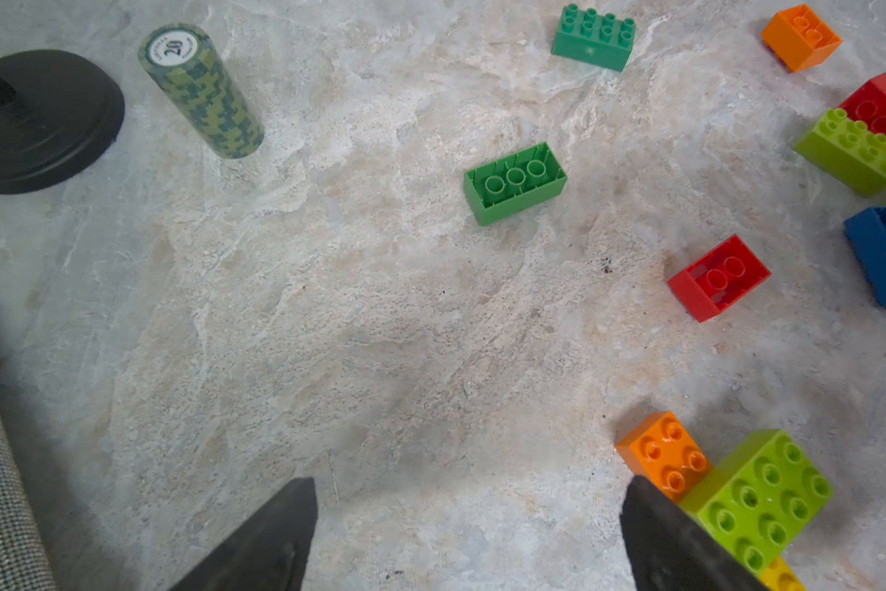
Q: Any idea how wide the green cylindrical can is? No need to be exact.
A: 37 millimeters.
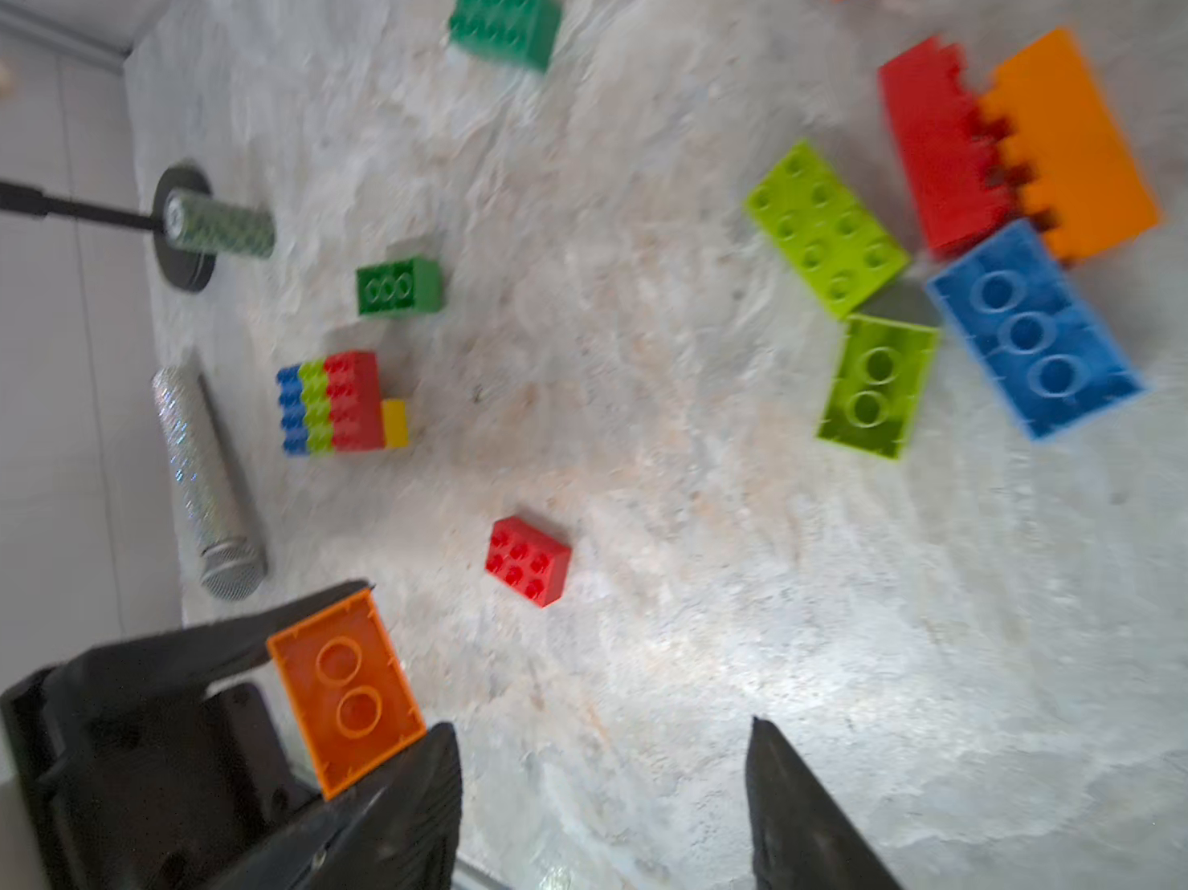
Q: Any idea how wide the small red brick seen at [527, 561] is? No need to be exact.
A: 37 millimeters.
